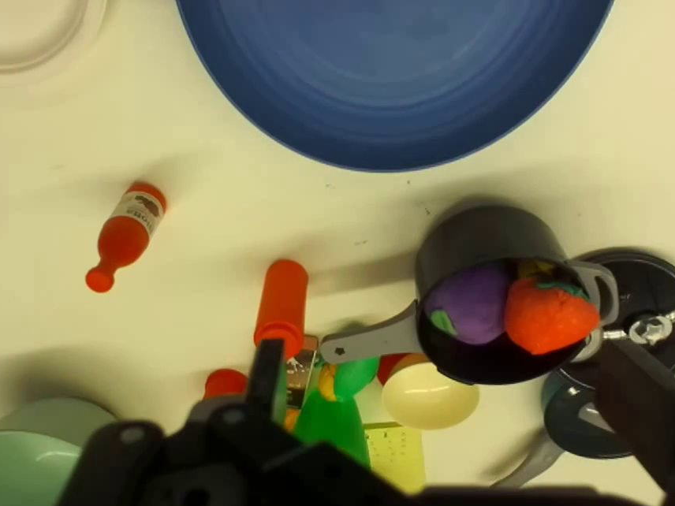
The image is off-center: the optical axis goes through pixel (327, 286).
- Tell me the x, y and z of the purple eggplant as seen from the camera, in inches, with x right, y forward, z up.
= (3.8, 15.2, -0.5)
